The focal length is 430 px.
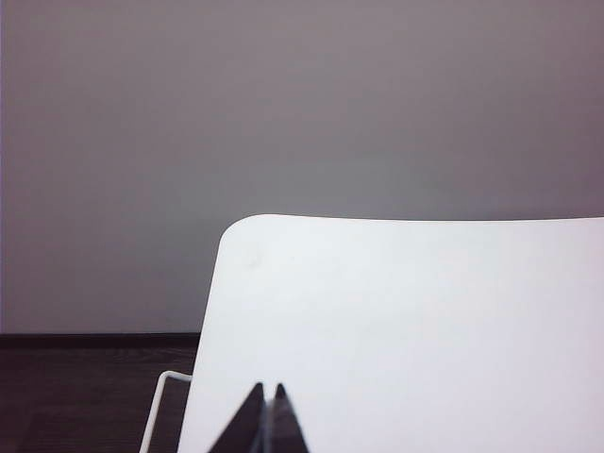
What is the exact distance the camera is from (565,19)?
2.186ft

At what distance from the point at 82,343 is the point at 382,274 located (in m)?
0.913

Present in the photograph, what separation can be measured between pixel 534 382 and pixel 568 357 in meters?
0.043

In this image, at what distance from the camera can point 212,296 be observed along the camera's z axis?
0.385m

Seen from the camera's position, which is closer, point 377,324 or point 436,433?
point 436,433

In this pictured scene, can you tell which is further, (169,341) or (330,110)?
(169,341)

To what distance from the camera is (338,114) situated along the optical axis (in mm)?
734

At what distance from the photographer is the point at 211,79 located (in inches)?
26.68

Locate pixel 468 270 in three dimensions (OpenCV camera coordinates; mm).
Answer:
(154, 42, 417)

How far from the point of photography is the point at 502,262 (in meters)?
0.426

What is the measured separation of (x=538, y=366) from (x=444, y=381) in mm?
75

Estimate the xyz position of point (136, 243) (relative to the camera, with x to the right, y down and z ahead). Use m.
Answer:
(-0.350, 0.031, 0.866)

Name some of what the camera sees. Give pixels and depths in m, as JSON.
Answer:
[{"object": "dark floor", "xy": [85, 396], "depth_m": 0.982}]

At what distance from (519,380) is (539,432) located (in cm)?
3.9

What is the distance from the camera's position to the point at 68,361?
104.4 centimetres

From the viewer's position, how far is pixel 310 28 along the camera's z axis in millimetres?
644

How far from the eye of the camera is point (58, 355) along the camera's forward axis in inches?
41.62

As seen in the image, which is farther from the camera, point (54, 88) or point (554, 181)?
point (554, 181)
